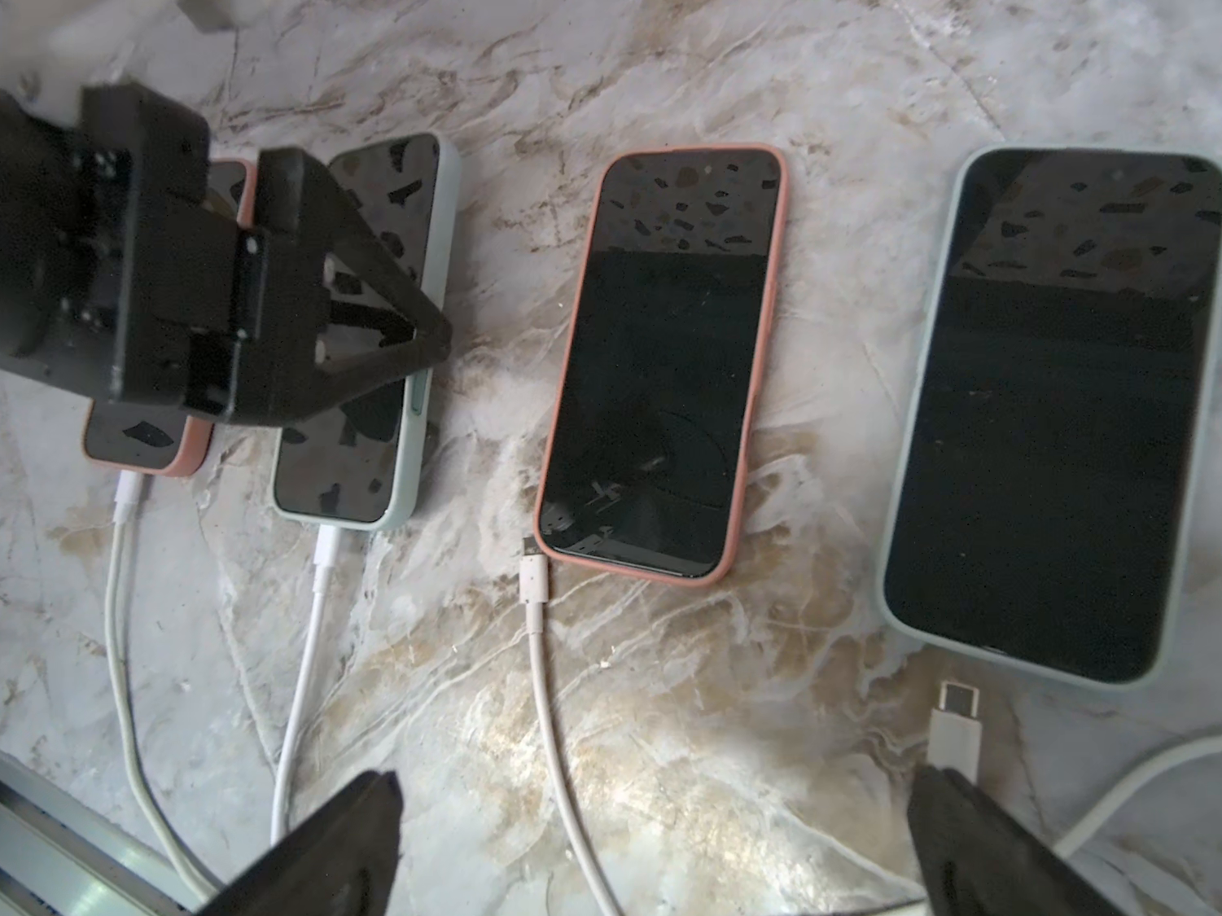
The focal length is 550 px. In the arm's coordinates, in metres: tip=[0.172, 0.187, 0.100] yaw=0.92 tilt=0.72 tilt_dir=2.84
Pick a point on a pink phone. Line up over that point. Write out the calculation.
Pink phone: pixel (144, 439)
Going straight down, the gripper lands at: (744, 710)
Offset right in the image: about -0.276 m
Offset up in the image: about 0.100 m
Image right, in the arm's axes = (cos(yaw), sin(yaw)) = (cos(0.92), sin(0.92)) = (0.606, 0.796)
Image up, in the arm's axes = (-sin(yaw), cos(yaw)) = (-0.796, 0.606)
Move = offset right * image right + offset up * image up = -0.276 * (0.606, 0.796) + 0.100 * (-0.796, 0.606) = (-0.247, -0.159) m
New position = tip + move = (0.172, 0.187) + (-0.247, -0.159) = (-0.075, 0.028) m
Distance to move = sqrt((-0.247)^2 + (-0.159)^2) = 0.294 m
Lined up already (within 0.02 m)? 0.294 >= 0.02, so no
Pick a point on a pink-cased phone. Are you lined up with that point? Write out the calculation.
Pink-cased phone: pixel (779, 221)
Going straight down, the gripper lands at: (744, 710)
Offset right in the image: about 0.018 m
Offset up in the image: about 0.153 m
Image right, in the arm's axes = (cos(yaw), sin(yaw)) = (cos(0.92), sin(0.92)) = (0.606, 0.796)
Image up, in the arm's axes = (-sin(yaw), cos(yaw)) = (-0.796, 0.606)
Move = offset right * image right + offset up * image up = 0.018 * (0.606, 0.796) + 0.153 * (-0.796, 0.606) = (-0.111, 0.107) m
New position = tip + move = (0.172, 0.187) + (-0.111, 0.107) = (0.061, 0.294) m
Distance to move = sqrt((-0.111)^2 + 0.107^2) = 0.154 m
Lined up (within 0.02 m)? 0.154 >= 0.02, so no
